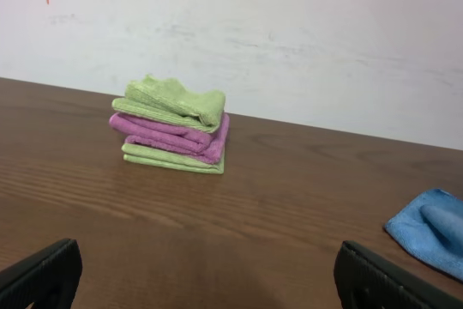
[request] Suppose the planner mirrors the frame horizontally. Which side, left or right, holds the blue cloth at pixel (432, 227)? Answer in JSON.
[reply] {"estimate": "left"}
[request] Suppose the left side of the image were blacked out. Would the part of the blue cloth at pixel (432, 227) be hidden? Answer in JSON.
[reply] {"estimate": "no"}
